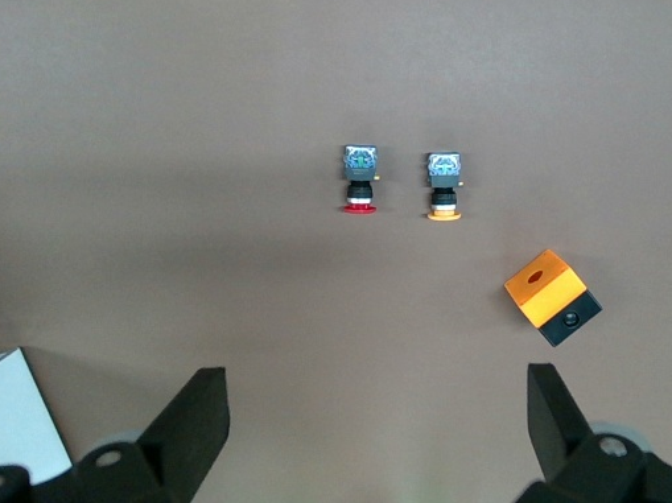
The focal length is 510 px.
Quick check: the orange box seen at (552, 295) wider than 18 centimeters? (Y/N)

N

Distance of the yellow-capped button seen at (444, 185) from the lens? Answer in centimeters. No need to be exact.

58 centimeters

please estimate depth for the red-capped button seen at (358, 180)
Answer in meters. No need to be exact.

0.57 meters

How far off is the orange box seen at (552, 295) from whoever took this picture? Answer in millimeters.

555 millimeters

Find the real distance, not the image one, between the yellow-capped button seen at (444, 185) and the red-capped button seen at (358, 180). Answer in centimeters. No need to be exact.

10 centimeters

